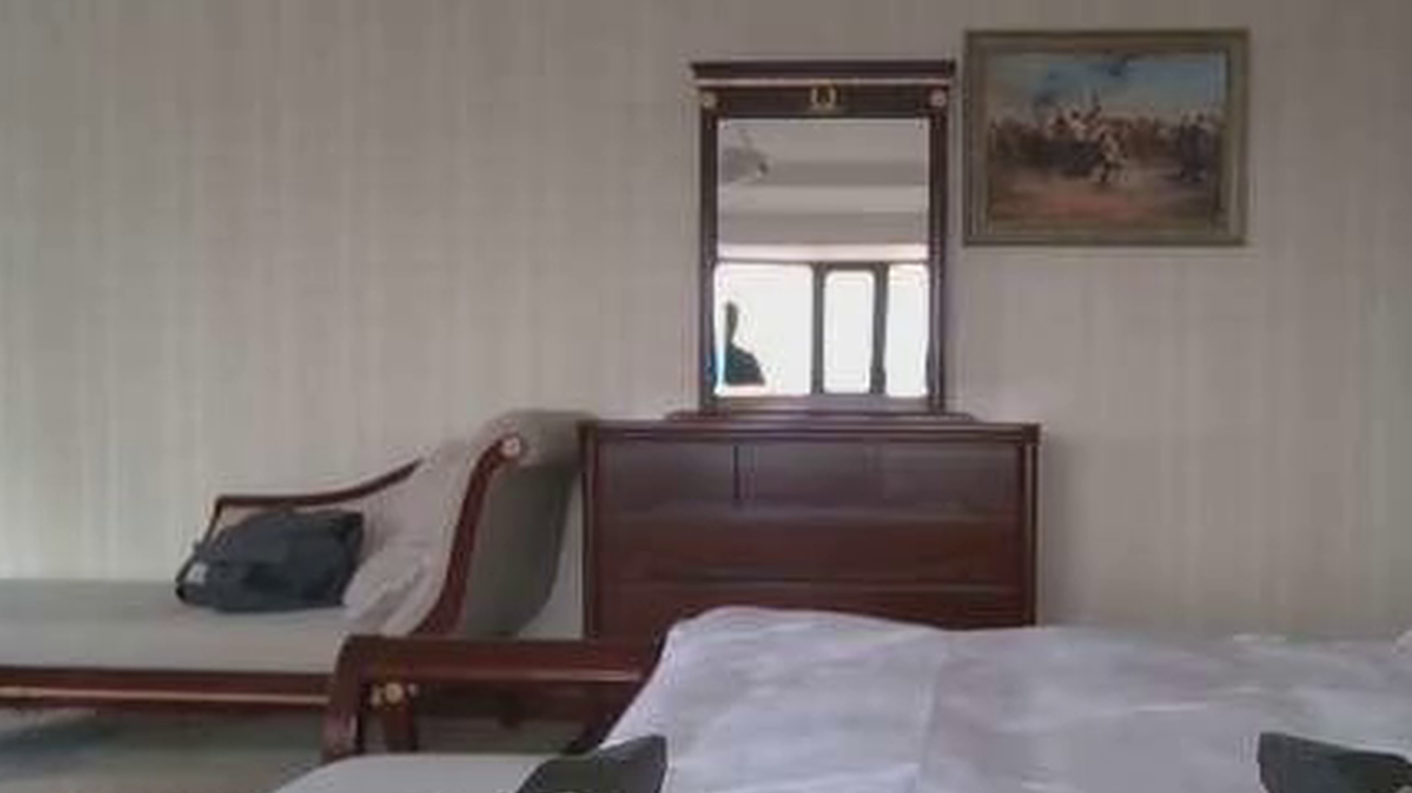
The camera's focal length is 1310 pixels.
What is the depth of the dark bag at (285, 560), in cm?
323.9
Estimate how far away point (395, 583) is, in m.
3.182
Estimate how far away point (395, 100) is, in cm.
373.9
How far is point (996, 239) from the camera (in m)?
3.714
